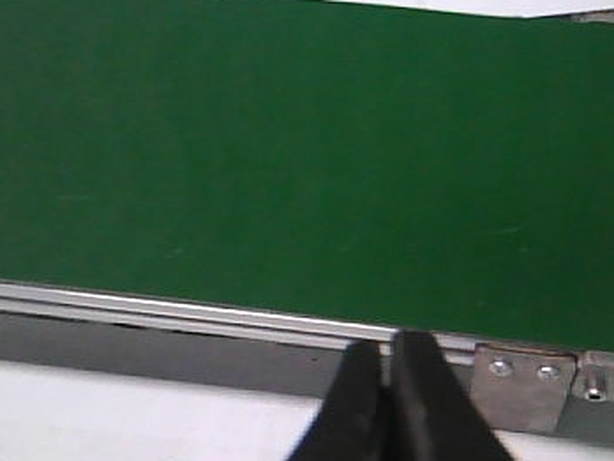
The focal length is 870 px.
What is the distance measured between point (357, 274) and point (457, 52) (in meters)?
0.11

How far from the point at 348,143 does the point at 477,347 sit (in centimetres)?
9.4

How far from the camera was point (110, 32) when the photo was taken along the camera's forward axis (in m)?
0.37

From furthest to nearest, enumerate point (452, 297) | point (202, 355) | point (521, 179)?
point (202, 355) > point (521, 179) > point (452, 297)

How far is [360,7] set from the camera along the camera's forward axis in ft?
1.21

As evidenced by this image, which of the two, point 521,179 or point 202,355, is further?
point 202,355

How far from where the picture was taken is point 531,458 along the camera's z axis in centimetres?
33.3

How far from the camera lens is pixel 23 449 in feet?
1.15

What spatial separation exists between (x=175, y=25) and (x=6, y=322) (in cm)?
13.6

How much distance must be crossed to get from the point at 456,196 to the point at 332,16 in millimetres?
105

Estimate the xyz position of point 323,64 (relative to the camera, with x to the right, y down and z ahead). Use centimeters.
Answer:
(0.7, -6.8, 35.3)

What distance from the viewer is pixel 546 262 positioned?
0.976ft

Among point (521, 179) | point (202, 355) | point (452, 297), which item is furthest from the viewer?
point (202, 355)

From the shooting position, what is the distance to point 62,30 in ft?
1.22

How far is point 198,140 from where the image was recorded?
337 mm

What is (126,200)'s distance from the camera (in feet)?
1.06

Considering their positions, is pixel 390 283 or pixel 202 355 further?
pixel 202 355

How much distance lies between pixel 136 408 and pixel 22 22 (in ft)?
0.55

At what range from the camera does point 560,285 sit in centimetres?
29.2

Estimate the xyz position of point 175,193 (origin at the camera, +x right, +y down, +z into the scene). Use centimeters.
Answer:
(-4.8, -1.4, 32.5)

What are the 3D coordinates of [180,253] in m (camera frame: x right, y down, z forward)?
(-0.044, 0.008, 0.311)

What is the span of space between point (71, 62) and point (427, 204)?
15.9 centimetres

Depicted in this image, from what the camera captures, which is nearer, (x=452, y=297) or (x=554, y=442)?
(x=452, y=297)
